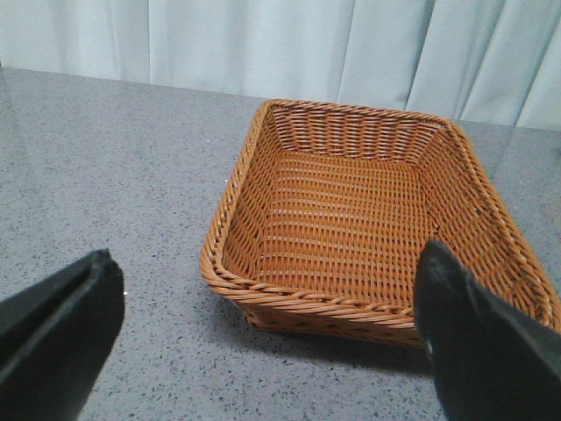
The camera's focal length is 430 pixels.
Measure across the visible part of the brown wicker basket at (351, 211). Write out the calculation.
True span ~ 24.0 cm
Edge pixels: (217, 207), (525, 241)
Span in pixels = sqrt((525 - 217)**2 + (241 - 207)**2) = 310 px
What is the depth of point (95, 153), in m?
0.520
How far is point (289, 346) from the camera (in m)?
0.314
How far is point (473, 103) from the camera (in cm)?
71.1
